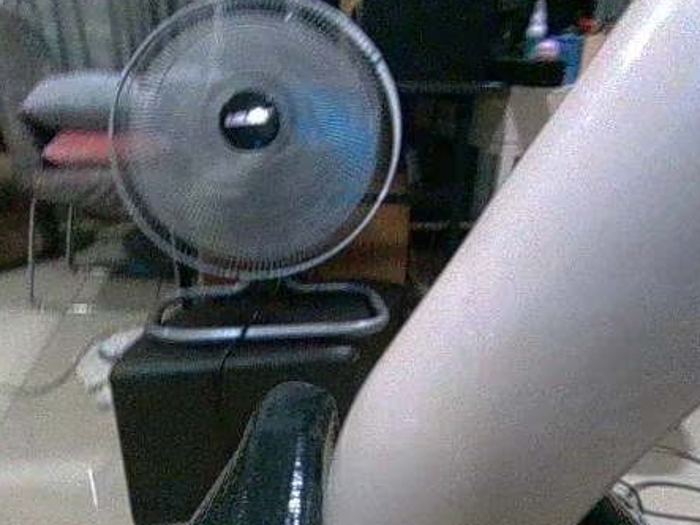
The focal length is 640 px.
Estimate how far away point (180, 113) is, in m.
0.917
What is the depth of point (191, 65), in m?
0.917
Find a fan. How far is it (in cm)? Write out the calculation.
Pixel: (255, 120)
Endpoints: (121, 190), (400, 126)
Size in pixels = √((400 − 121)² + (190 − 126)²) = 286 px
Real size ≈ 41.7 cm
Distance = focal length × real size ÷ size in pixels = 640 × 41.7 ÷ 286 = 93.3 cm
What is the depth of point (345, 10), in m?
1.172
